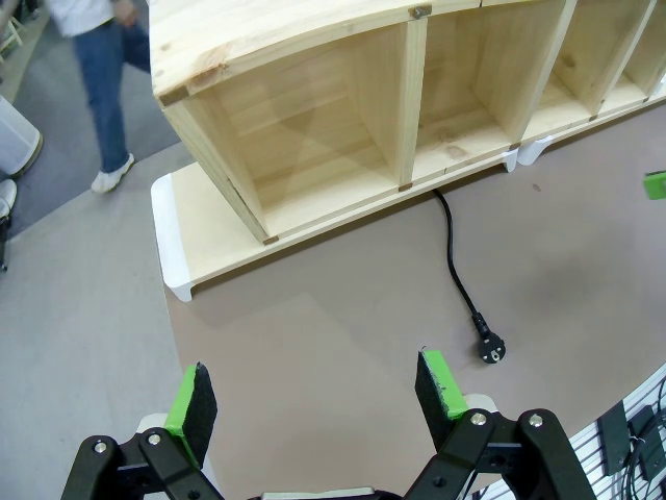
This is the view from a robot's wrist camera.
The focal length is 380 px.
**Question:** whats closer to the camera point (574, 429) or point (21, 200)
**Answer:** Pretty sure it's point (574, 429).

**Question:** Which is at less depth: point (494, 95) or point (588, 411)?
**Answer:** Point (588, 411) is closer to the camera.

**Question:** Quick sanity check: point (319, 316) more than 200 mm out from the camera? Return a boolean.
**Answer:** True

